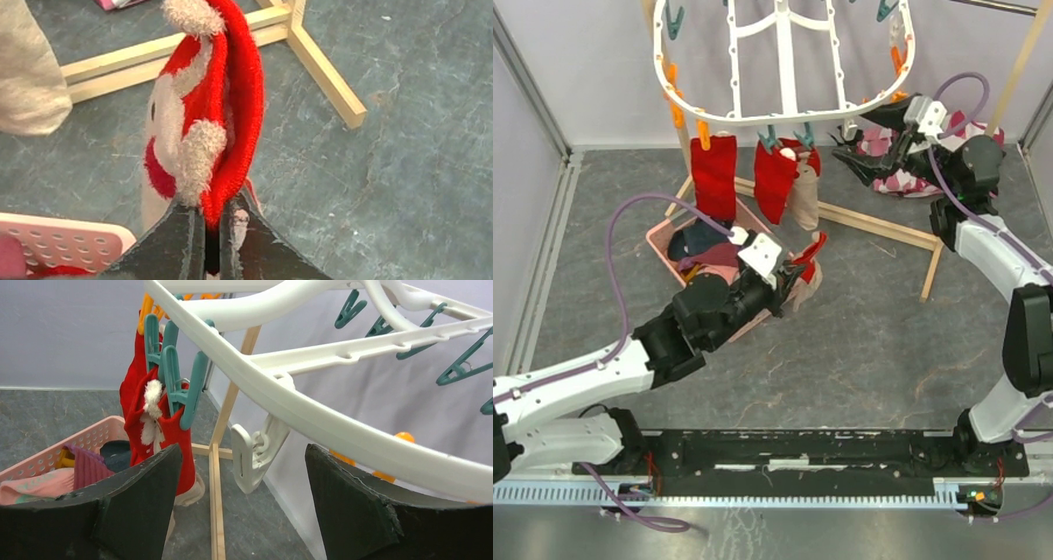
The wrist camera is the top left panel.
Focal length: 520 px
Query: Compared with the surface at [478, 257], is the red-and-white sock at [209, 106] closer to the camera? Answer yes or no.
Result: Yes.
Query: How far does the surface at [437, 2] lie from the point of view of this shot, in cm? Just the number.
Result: 61.1
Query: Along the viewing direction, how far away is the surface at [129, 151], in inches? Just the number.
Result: 18.3
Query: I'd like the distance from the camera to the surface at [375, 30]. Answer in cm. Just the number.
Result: 57.7
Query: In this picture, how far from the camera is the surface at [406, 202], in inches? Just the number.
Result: 17.7
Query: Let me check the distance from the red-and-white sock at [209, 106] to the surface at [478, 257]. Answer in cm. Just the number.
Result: 36.7
